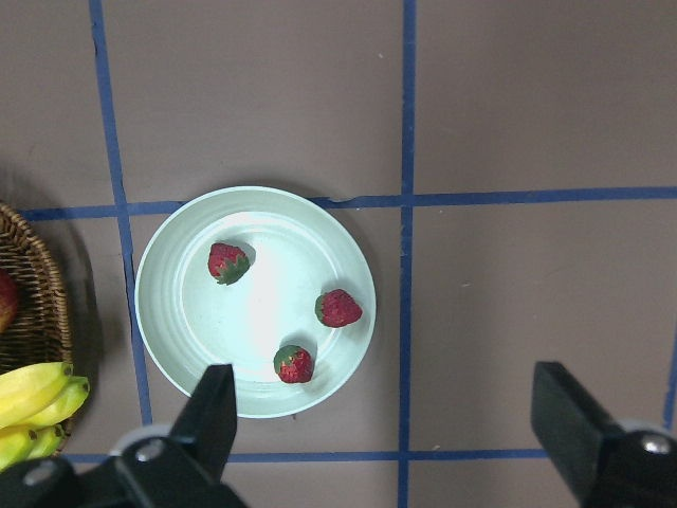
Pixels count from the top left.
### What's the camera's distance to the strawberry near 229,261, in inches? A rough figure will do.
I'd say 15 inches.

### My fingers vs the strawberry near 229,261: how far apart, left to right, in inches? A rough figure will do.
About 4 inches left.

